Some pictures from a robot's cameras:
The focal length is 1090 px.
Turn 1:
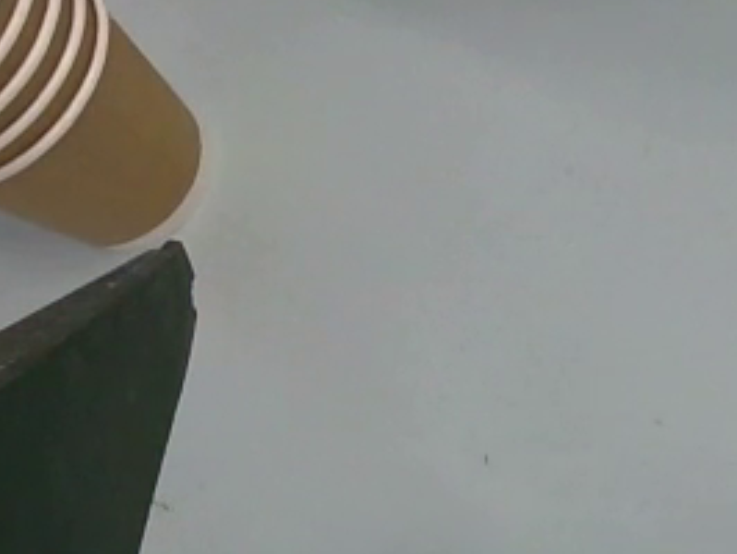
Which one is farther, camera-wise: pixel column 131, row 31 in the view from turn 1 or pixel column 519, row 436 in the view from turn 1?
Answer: pixel column 131, row 31 in the view from turn 1
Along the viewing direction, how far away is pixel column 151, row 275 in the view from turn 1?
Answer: 142 mm
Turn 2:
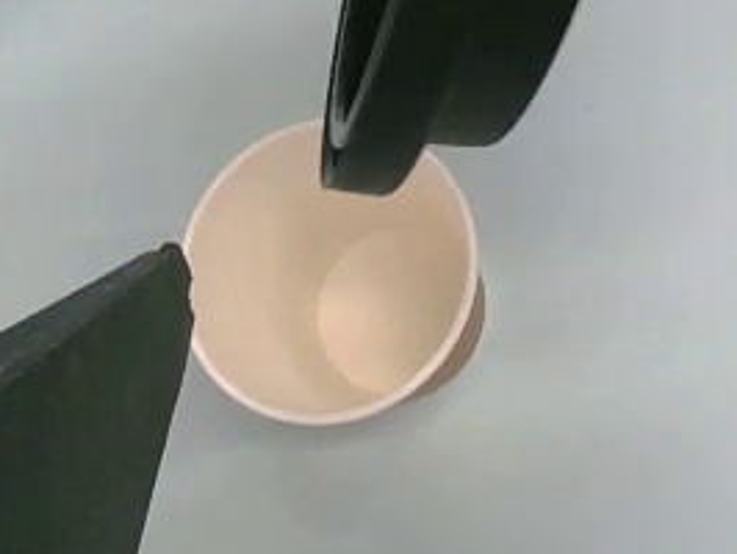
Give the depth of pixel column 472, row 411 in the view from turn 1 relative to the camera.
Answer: 358 mm
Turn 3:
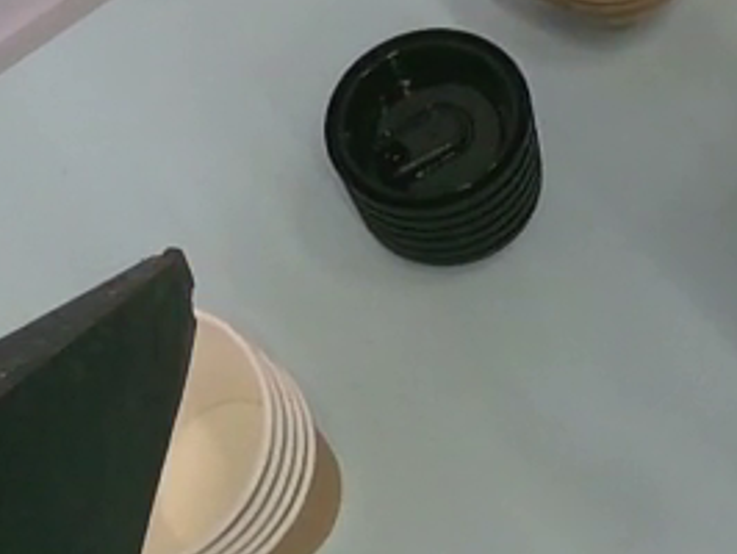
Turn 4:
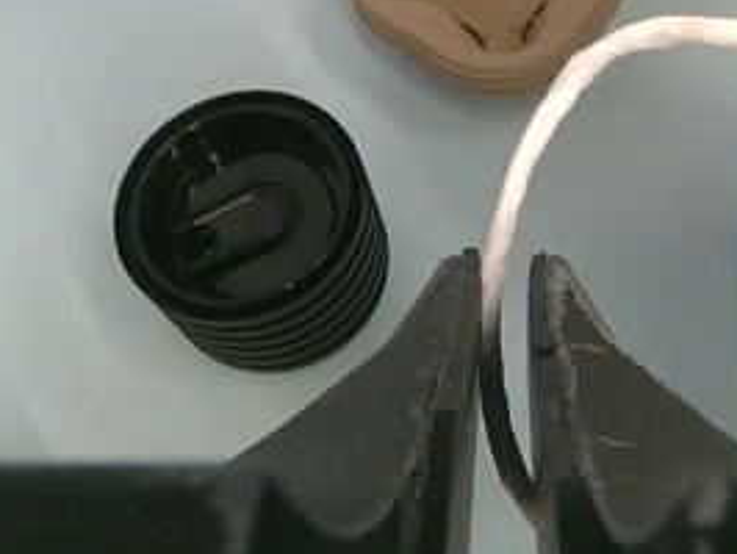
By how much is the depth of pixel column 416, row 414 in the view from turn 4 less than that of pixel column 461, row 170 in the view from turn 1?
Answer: 298 mm
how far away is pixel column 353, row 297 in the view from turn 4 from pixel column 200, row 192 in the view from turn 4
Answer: 68 mm
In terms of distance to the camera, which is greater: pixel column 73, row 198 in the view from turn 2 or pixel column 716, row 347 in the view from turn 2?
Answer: pixel column 73, row 198 in the view from turn 2
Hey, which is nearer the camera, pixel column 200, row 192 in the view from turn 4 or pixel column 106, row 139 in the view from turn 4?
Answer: pixel column 200, row 192 in the view from turn 4
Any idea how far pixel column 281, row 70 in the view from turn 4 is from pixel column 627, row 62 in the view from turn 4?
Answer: 156 mm
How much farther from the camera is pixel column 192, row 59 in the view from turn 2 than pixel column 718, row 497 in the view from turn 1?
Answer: 124 mm
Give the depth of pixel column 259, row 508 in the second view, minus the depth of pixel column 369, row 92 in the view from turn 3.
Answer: -82 mm
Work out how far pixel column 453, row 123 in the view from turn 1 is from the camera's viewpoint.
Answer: 398 mm
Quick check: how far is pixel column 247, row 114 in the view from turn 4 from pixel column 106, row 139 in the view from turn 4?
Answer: 121 mm
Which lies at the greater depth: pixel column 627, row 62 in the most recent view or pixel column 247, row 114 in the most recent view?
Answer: pixel column 627, row 62 in the most recent view
